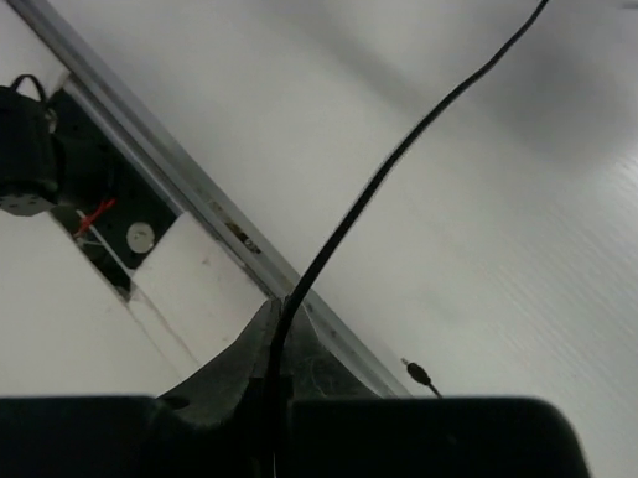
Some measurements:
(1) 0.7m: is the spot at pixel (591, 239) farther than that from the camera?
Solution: no
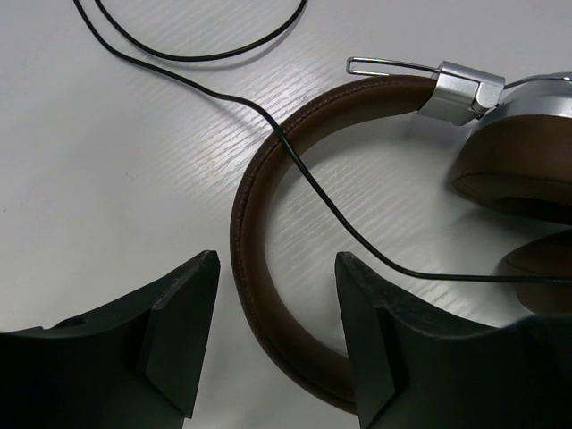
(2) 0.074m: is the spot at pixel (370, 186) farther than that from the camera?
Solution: yes
